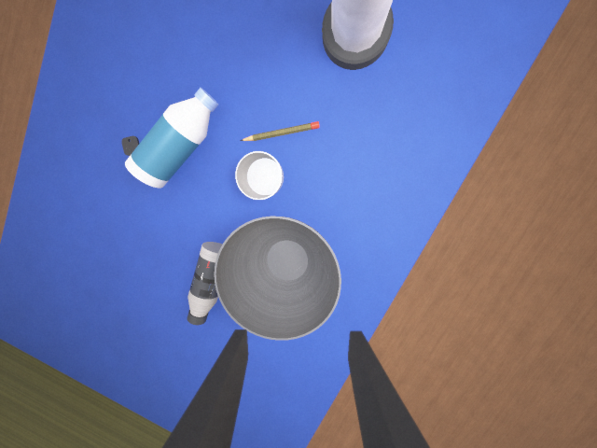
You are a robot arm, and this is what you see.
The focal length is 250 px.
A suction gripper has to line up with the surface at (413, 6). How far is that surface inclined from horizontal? 0°.
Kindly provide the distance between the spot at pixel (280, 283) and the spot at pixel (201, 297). 12 cm.
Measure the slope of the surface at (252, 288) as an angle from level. 58°.
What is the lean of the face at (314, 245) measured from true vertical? 33°.
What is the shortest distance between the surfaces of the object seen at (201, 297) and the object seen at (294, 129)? 16 cm.
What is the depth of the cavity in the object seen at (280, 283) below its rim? 8 cm.
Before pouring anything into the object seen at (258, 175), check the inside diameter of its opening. 6 cm.
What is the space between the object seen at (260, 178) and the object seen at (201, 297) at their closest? 9 cm.
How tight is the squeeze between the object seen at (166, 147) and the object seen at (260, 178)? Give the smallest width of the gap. 7 cm.
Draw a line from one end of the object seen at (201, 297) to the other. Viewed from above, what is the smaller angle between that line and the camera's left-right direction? 71°.
